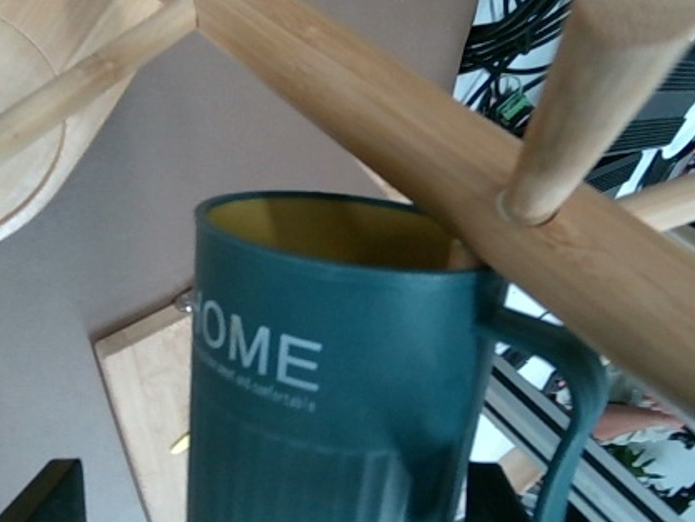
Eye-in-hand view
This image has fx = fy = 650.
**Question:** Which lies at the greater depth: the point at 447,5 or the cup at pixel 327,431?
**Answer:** point at 447,5

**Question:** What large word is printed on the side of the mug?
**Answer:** HOME

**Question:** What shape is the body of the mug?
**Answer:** Roughly cylindrical

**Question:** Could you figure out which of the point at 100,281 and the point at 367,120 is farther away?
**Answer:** point at 100,281

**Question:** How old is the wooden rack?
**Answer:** I can't tell the rack's age from the photo.

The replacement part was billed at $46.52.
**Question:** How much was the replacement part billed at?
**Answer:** $46.52

